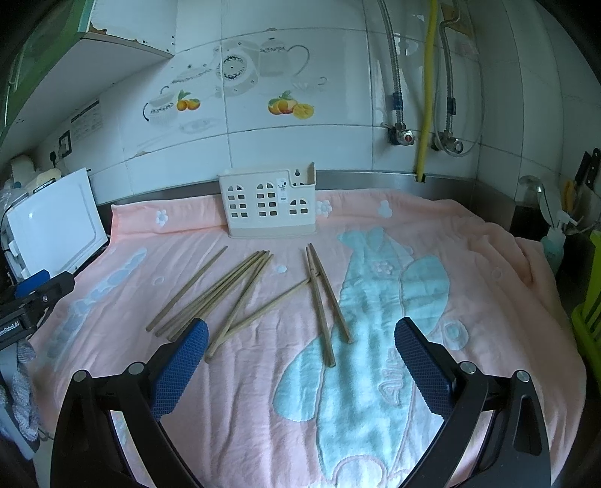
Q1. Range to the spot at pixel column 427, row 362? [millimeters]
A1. Maybe 70 millimeters.

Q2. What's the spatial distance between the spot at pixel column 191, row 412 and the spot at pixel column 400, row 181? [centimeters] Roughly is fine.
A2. approx 58 centimeters

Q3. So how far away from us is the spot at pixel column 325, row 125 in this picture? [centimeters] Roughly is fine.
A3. Its depth is about 45 centimeters.

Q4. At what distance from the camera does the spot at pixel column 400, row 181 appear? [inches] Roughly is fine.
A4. Maybe 19 inches.

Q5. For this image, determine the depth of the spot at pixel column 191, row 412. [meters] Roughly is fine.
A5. Its depth is about 0.18 meters.

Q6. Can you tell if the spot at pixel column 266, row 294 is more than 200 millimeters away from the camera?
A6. Yes.

